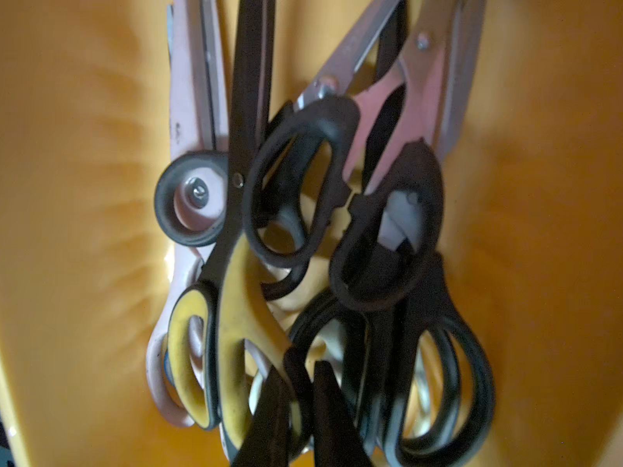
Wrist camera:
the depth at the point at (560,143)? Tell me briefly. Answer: Roughly 7.4 cm from the viewpoint.
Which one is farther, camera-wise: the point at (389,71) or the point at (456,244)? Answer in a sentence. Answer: I'd go with the point at (456,244).
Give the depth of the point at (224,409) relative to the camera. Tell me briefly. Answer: 9.5 cm or so.
